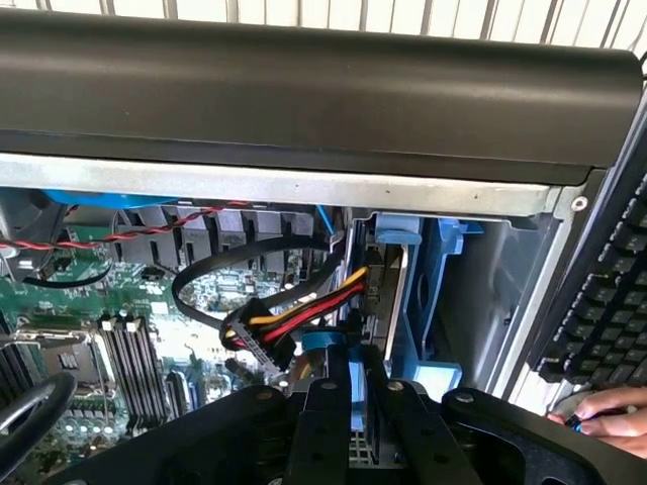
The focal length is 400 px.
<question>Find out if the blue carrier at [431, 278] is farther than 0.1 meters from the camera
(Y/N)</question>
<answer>Y</answer>
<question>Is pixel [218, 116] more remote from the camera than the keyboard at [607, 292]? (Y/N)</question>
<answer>N</answer>
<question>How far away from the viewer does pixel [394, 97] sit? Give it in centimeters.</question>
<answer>Roughly 11.1 centimeters.</answer>
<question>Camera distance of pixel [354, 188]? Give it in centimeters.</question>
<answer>Pixel [354, 188] sits about 12.6 centimeters away.</answer>
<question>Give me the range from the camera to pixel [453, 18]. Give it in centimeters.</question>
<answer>I'd say 24.9 centimeters.</answer>
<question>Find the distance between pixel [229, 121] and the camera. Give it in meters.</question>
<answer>It's 0.114 meters away.</answer>
